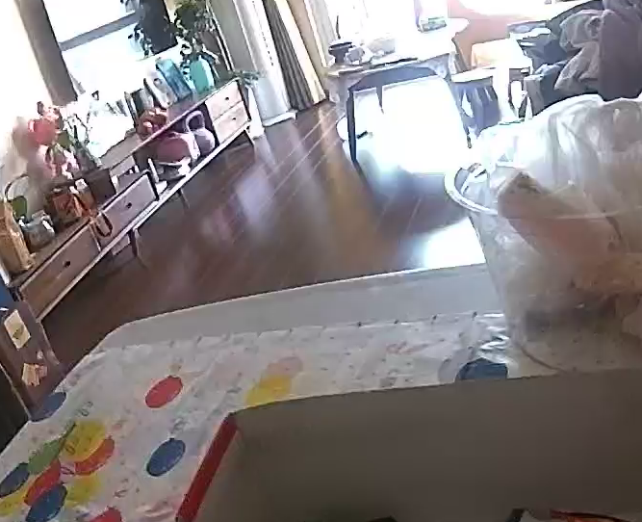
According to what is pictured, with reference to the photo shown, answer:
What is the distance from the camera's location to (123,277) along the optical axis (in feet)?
11.115

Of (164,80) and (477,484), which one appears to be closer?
(477,484)

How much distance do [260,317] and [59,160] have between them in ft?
9.382

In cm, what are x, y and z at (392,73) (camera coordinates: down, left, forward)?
(-94.3, -32.7, 350.7)

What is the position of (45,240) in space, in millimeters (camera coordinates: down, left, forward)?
(-129, 1197, 2971)

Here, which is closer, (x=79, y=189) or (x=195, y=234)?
(x=79, y=189)

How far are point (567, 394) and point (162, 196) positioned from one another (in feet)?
11.445

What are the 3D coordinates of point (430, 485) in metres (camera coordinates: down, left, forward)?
(0.133, -0.064, 0.409)

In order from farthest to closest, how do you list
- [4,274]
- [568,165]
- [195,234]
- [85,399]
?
[195,234] > [4,274] > [85,399] > [568,165]

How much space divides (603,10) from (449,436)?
185.0 cm

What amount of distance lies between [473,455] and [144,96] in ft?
13.403

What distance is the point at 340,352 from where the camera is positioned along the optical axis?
0.655m

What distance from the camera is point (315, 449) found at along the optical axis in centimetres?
42.3

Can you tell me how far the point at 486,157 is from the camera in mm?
534

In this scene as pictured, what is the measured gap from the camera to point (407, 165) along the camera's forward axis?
3.528 m

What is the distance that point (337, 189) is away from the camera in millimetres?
3519

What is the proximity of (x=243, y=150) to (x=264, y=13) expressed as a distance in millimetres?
1024

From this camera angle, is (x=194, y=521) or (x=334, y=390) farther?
(x=334, y=390)

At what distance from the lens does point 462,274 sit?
0.715 meters

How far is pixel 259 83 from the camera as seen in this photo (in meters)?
4.886

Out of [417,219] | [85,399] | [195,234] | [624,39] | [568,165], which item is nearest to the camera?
[568,165]

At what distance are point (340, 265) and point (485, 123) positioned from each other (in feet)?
5.356

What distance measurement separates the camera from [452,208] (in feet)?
9.533
